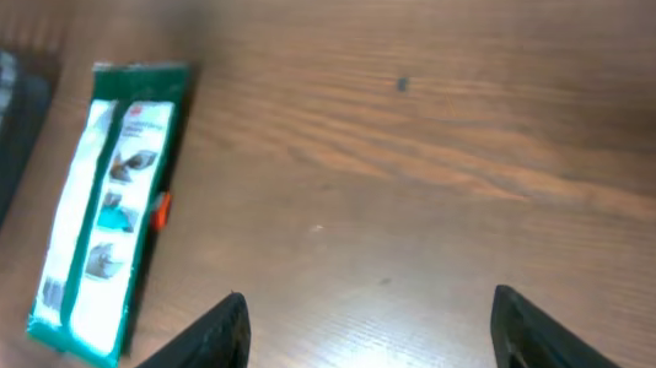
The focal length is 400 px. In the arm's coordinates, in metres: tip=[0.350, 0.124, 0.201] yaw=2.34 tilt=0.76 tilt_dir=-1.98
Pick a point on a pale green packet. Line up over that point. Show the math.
Pale green packet: at (78, 319)
Spot straight below the gripper: (462, 297)
Error right in the picture ~ -0.364 m
Error up in the picture ~ -0.028 m
Picture right, in the arm's axes = (cos(yaw), sin(yaw)) = (cos(2.34), sin(2.34)) = (-0.696, 0.718)
Picture up, in the arm's axes = (-sin(yaw), cos(yaw)) = (-0.718, -0.696)
Move = error right * picture right + error up * picture up = -0.364 * (-0.696, 0.718) + (-0.028) * (-0.718, -0.696) = (0.273, -0.242) m
Goal = tip + move = (0.350, 0.124) + (0.273, -0.242) = (0.623, -0.118) m
Distance to move = sqrt(0.273**2 + (-0.242)**2) = 0.365 m
Lined up already (within 0.02 m)? 0.365 >= 0.02, so no
